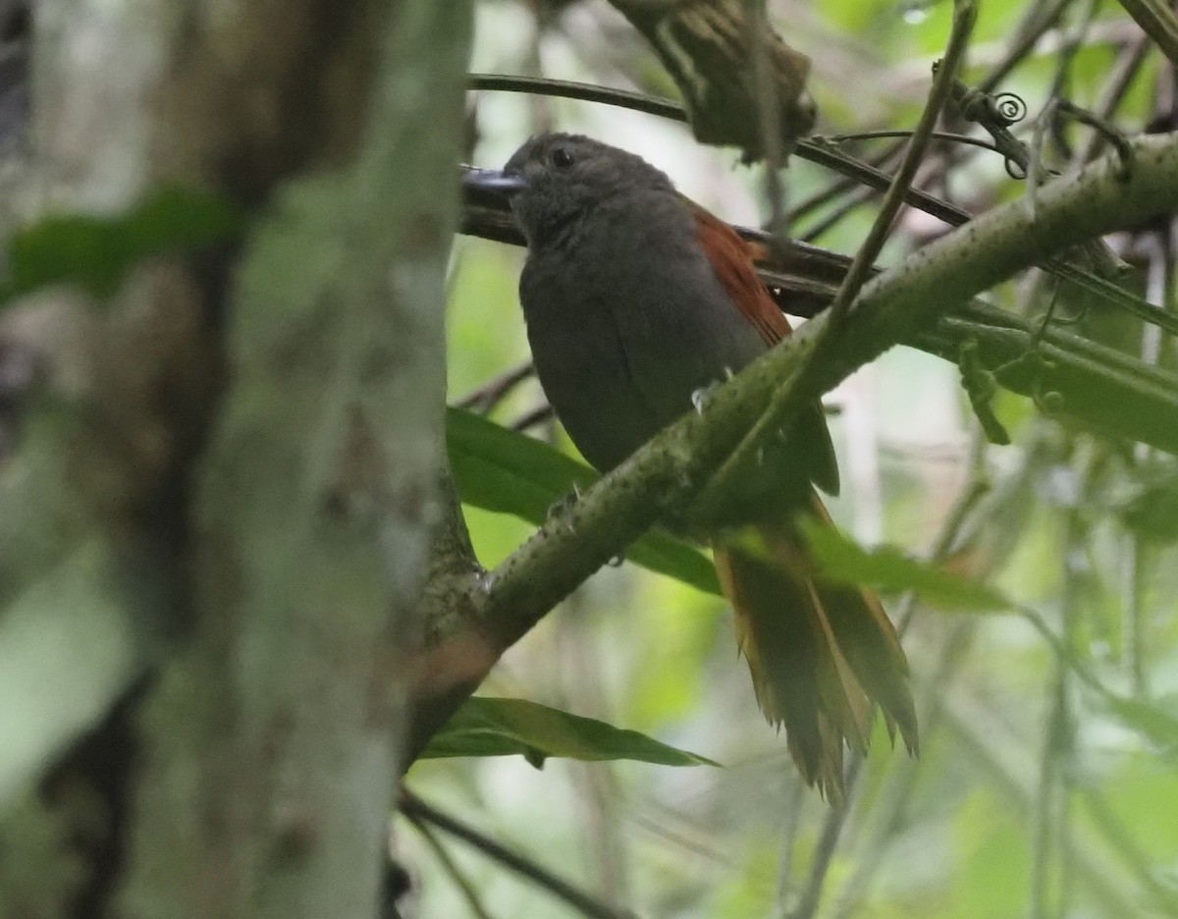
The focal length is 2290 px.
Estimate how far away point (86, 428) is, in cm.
31.9
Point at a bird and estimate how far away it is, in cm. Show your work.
Location: (647, 369)
Endpoints: (548, 134), (868, 741)
Size in pixels = sqrt((868 - 548)^2 + (741 - 134)^2) = 686 px
Physical size: about 19.1 cm
Depth = focal length * physical size / size in pixels = 2290 * 19.1 / 686 = 63.8 cm
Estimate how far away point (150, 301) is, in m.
0.324
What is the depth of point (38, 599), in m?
0.319
